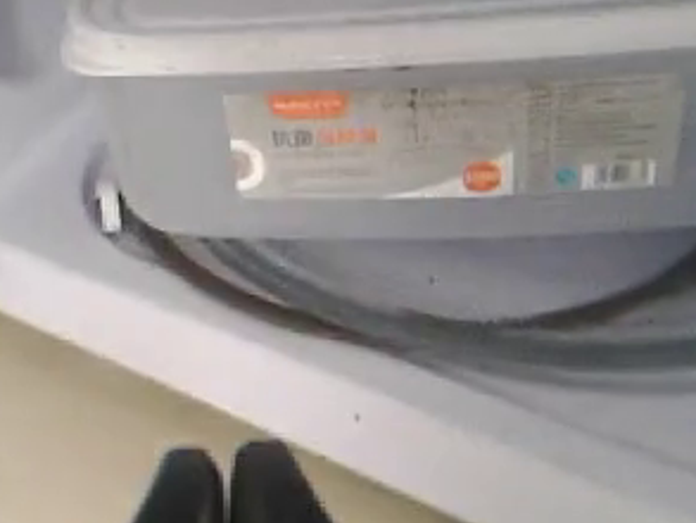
From the camera, how far is the point at (628,474)?
Options: 25.4 cm | 12.4 cm
25.4 cm
Depth to the point at (652,305), please.
Options: 28.7 cm | 18.4 cm
28.7 cm
Distance between the point at (459,429) and the point at (326,13) please
Options: 3.7 cm | 9.8 cm | 6.0 cm | 15.8 cm
9.8 cm
Please tell me the depth of the point at (326,13) as seen from the camera.
Options: 46.8 cm | 26.3 cm | 83.5 cm | 148.7 cm
26.3 cm
Give the depth of the point at (416,417) relative to the camera.
Options: 17.9 cm | 27.0 cm
27.0 cm
How far away does the point at (459,429) sit from the point where this was shot?
Options: 26.6 cm | 12.3 cm | 57.7 cm
26.6 cm
How far is the point at (160,67) to the point at (416,417)?
Options: 1.0 cm | 9.8 cm | 2.2 cm | 4.7 cm
9.8 cm
So is the point at (673,15) further from the camera than 13 cm, would you say?
Options: No | Yes
Yes
